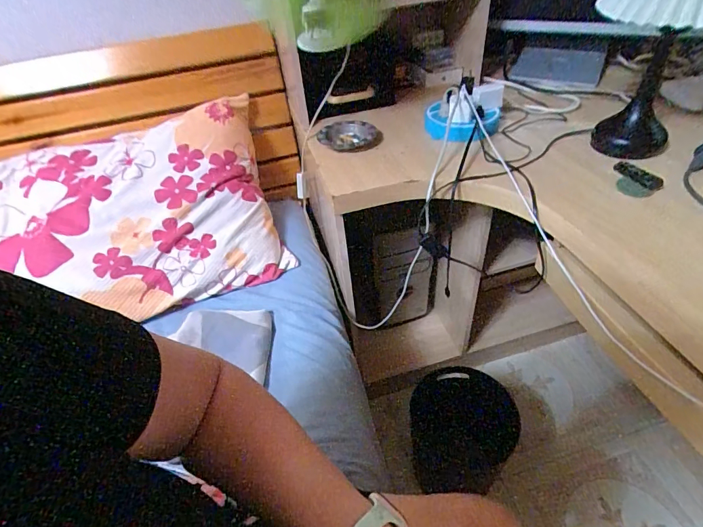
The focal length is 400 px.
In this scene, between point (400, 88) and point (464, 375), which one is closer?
point (464, 375)

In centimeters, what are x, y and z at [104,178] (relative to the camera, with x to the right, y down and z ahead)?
(-51.3, -17.6, 82.2)

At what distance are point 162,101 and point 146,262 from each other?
39.6 cm

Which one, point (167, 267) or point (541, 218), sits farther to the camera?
point (167, 267)

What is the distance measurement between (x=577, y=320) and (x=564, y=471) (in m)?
0.432

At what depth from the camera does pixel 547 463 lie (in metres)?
1.044

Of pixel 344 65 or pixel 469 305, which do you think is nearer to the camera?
pixel 344 65

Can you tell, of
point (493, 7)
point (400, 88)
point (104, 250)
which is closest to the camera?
point (104, 250)

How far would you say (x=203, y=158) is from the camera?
877 millimetres

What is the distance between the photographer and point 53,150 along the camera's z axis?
0.893 meters

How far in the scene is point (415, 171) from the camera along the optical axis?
793 mm

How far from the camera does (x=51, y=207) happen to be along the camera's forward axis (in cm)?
78.5

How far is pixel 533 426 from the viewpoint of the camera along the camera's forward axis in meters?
1.124

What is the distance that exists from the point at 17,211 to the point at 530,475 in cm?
131.5

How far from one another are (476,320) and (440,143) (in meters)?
0.665

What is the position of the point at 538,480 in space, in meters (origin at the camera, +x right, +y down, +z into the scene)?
(0.473, 0.550, 1.005)

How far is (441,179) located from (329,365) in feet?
1.265

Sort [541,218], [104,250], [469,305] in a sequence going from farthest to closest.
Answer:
[469,305] > [104,250] > [541,218]

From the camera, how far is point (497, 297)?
4.237ft

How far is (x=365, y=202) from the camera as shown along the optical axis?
0.683 metres

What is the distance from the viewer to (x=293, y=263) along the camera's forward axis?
890mm

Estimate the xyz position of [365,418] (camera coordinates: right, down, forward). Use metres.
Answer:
(0.022, 0.258, 0.660)

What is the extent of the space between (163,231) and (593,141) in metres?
0.828
